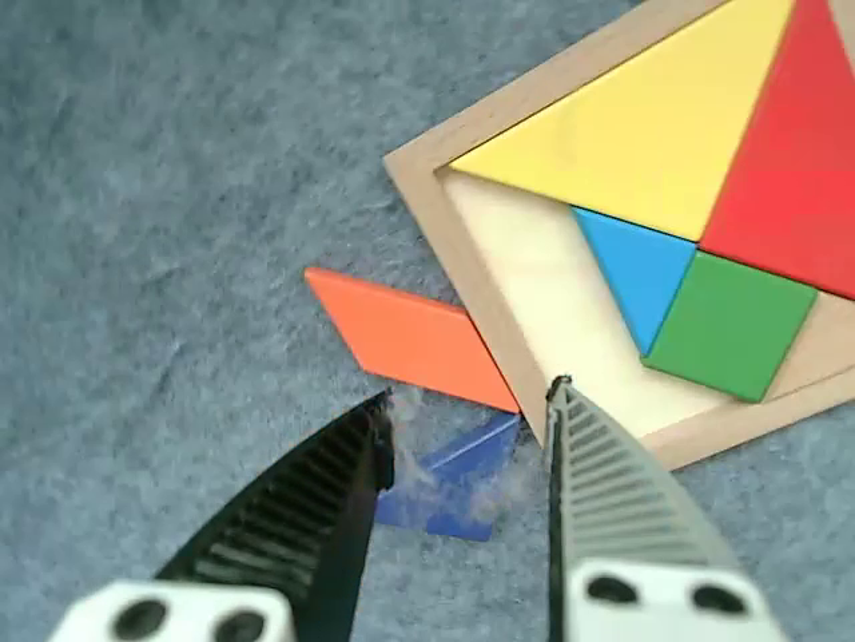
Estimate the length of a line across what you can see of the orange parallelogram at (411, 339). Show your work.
Physical size ≈ 2.6 cm
Edge pixels: (400, 381), (423, 298)
Size in pixels = √((423 − 400)² + (381 − 298)²) = 86 px
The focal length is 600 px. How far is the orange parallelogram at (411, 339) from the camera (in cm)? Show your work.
Distance = focal length × physical size / size in pixels = 600 × 2.6 / 86 = 18.1 cm
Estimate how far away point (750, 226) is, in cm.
15.6
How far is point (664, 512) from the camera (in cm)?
8.8
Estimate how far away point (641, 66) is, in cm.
14.7
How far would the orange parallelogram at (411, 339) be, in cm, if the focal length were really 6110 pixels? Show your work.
Distance = focal length × physical size / size in pixels = 6110 × 2.6 / 86 = 184.7 cm
